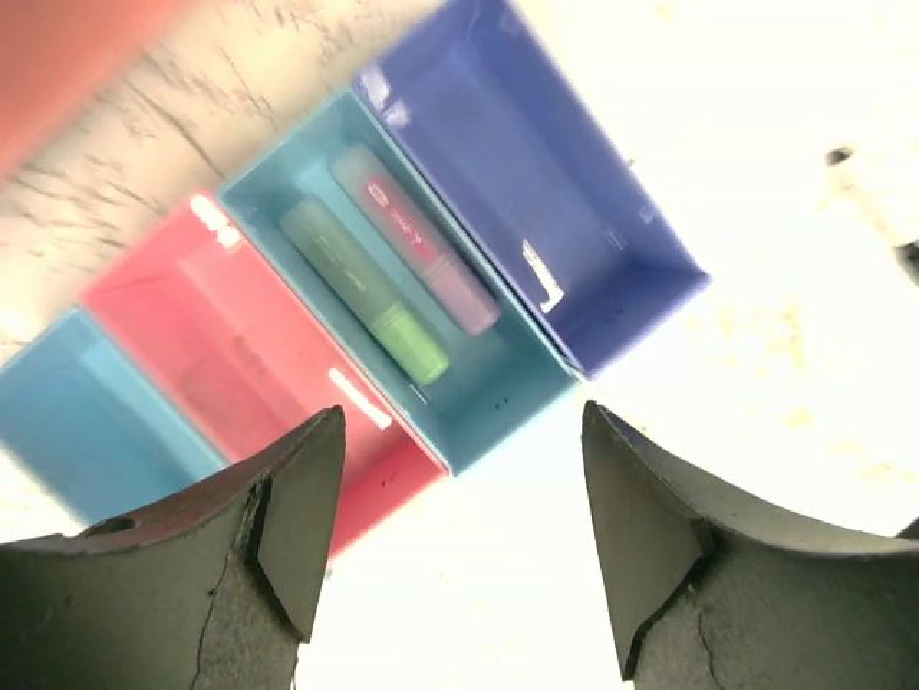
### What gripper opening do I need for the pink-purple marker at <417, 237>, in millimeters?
24 millimetres

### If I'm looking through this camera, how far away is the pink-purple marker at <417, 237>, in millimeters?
297 millimetres

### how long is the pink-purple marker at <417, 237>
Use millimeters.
117 millimetres

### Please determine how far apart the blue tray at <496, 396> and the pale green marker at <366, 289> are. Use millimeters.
91 millimetres

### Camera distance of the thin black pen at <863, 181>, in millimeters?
334 millimetres

